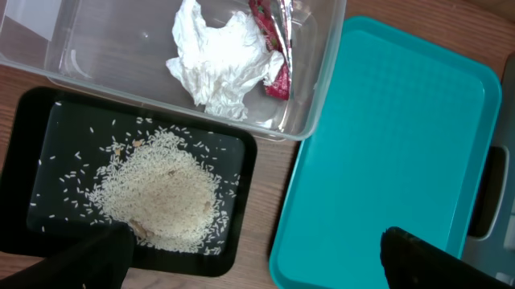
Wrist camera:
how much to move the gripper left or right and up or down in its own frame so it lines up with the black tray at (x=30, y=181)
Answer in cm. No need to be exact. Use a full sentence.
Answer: To line the gripper up with the black tray at (x=30, y=181) in its own frame, it should move 28 centimeters left and 11 centimeters down.
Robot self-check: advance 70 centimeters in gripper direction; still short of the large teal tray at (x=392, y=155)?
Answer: Nope.
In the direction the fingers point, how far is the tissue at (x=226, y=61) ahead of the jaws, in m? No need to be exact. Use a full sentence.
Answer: To be level with the tissue at (x=226, y=61), the gripper must still advance 0.27 meters.
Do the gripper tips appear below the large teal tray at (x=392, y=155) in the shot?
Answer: Yep.
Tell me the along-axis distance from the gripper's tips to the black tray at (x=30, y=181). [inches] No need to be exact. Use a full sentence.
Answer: In the gripper's forward direction, the gap from the tips to the black tray at (x=30, y=181) measures 8 inches.
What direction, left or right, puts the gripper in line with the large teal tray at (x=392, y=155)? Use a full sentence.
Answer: From the hand's current position, the large teal tray at (x=392, y=155) is to the right.
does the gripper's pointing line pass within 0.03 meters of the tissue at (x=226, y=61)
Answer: Nope.
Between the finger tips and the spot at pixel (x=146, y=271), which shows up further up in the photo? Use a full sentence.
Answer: The finger tips are further up in the photo.
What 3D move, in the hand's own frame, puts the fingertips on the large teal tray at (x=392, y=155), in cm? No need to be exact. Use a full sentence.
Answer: Measured from the fingertips in the gripper's own frame, the large teal tray at (x=392, y=155) lies 21 centimeters right, 12 centimeters down and 29 centimeters forward.
